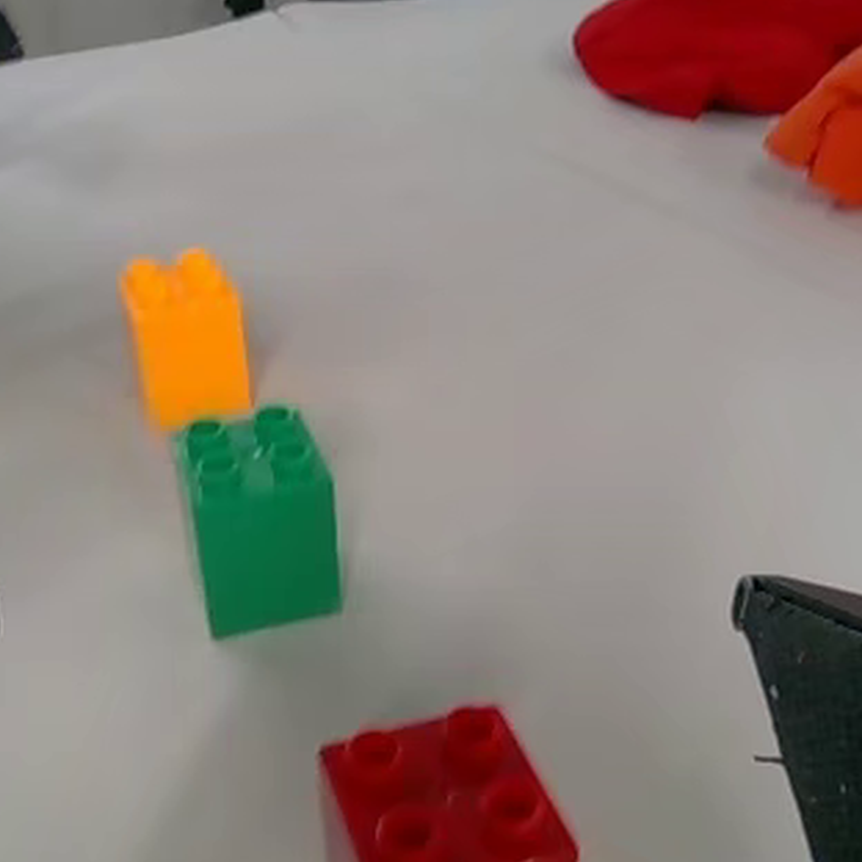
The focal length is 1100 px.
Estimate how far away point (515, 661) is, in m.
0.234
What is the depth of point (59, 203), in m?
0.485
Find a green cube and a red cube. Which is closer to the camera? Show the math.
Green cube: pixel (255, 476), depth ≈ 23.4 cm
Red cube: pixel (451, 849), depth ≈ 15.2 cm
Depths: 15.2 < 23.4
Closer: red cube
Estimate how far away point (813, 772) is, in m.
0.089
